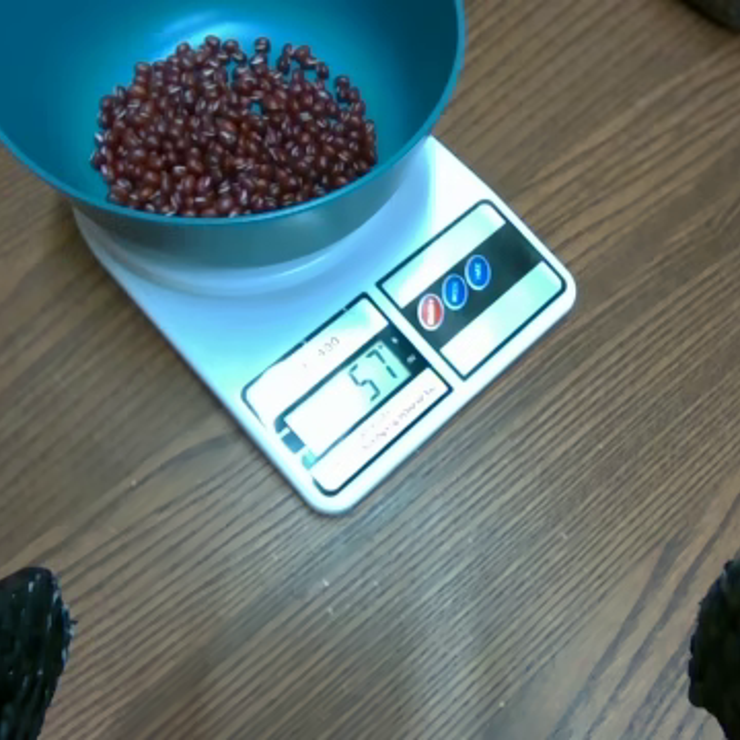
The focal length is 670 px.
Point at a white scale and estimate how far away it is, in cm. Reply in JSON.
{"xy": [342, 342], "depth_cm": 27.4}
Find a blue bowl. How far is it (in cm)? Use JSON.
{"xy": [54, 50], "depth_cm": 25.7}
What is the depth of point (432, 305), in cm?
28.4
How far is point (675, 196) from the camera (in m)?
0.336
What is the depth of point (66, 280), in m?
0.297
